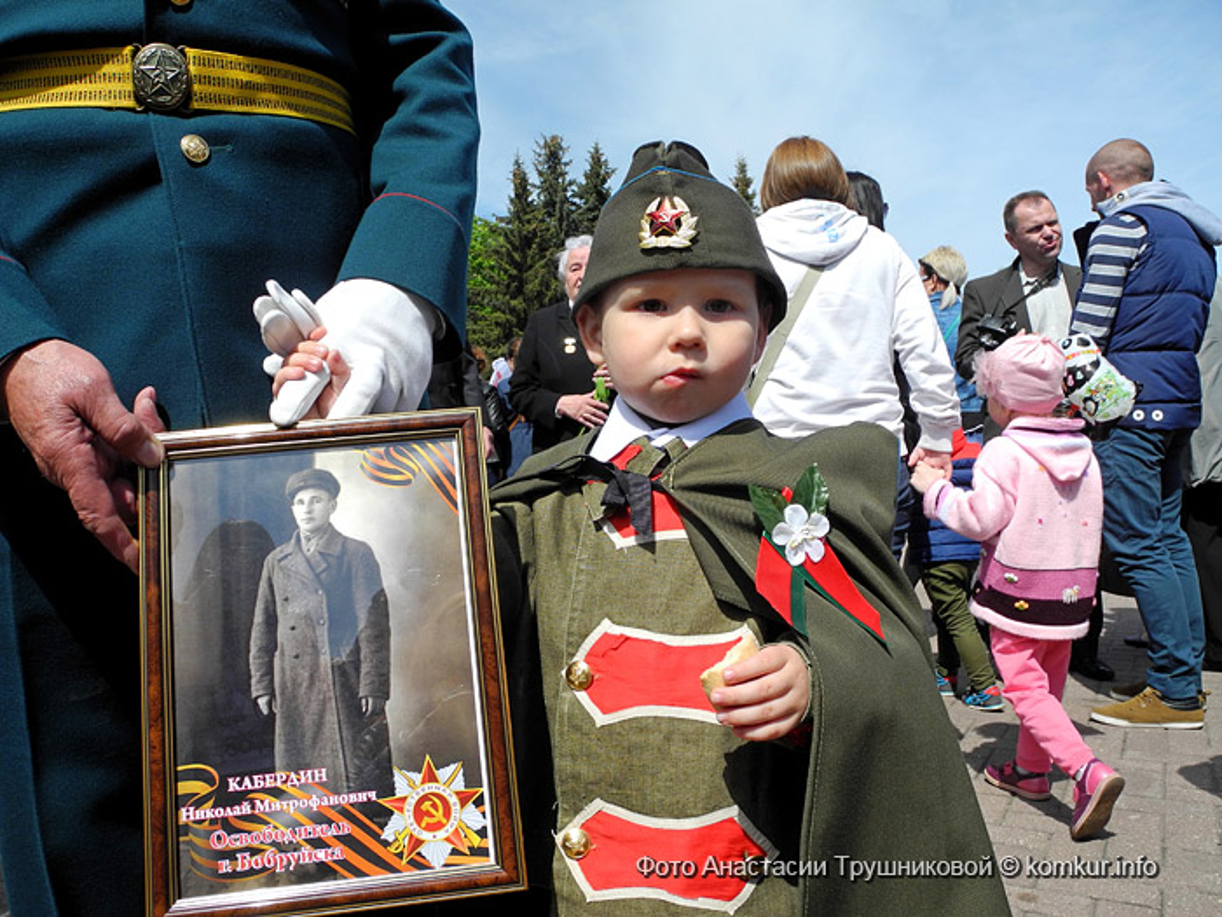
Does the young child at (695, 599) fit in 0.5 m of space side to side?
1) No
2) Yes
2
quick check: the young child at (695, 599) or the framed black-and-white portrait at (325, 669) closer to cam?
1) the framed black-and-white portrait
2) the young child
1
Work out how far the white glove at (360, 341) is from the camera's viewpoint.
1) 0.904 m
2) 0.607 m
1
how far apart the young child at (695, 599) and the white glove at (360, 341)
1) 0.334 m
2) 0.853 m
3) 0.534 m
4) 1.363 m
1
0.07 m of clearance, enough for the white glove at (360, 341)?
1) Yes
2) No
2
